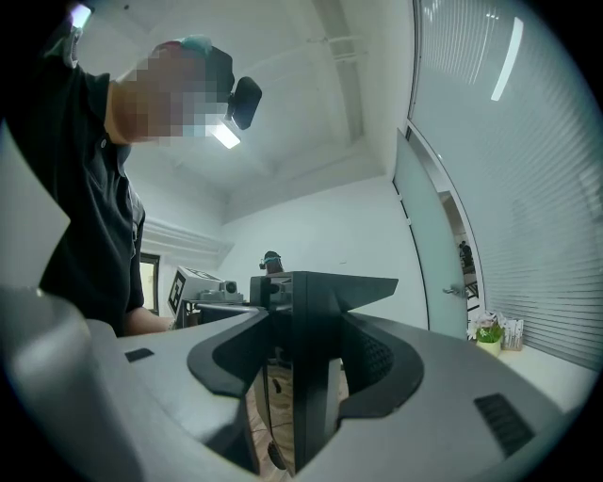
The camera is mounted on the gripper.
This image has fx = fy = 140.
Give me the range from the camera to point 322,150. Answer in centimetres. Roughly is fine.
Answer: Looks like 230 centimetres.
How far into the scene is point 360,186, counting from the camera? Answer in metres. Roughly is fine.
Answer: 1.86 metres, roughly.
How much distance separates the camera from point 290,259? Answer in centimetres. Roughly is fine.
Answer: About 200 centimetres.
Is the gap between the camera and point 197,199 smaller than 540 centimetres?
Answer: Yes
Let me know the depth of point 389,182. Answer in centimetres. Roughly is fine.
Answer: Point 389,182 sits about 169 centimetres away.
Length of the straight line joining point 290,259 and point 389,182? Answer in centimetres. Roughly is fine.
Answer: 176 centimetres
